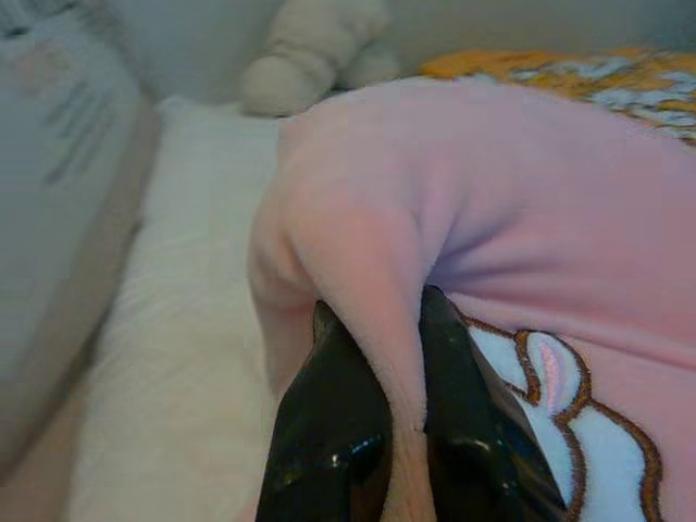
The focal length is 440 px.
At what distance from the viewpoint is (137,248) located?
58.4 centimetres

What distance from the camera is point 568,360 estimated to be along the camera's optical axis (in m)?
0.099

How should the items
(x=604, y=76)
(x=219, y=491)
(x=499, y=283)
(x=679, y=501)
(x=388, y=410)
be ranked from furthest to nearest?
(x=604, y=76)
(x=219, y=491)
(x=499, y=283)
(x=679, y=501)
(x=388, y=410)

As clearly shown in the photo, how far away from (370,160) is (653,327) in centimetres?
8.1

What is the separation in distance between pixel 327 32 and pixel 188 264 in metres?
0.678

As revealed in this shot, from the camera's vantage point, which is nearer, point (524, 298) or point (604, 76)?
point (524, 298)

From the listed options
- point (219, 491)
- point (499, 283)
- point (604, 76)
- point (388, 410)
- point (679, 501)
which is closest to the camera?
point (388, 410)

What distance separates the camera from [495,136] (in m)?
0.126

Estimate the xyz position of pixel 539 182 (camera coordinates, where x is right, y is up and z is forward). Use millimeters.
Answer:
(52, 22, 121)

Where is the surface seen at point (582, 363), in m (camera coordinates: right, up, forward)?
(0.053, -0.023, 0.100)

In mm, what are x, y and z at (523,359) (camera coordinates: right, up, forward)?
(38, -22, 98)

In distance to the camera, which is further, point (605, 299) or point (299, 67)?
point (299, 67)

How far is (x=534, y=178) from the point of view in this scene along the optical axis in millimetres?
120

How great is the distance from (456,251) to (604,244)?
1.81 inches

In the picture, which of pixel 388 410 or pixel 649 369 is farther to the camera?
pixel 649 369

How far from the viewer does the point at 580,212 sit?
0.121 metres

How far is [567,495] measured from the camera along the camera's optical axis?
79 mm

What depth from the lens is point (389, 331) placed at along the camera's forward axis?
0.212ft

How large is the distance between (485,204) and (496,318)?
27 millimetres

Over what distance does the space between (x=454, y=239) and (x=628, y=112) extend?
87.4 cm

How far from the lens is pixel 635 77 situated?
91.3cm

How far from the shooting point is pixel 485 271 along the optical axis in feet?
0.346
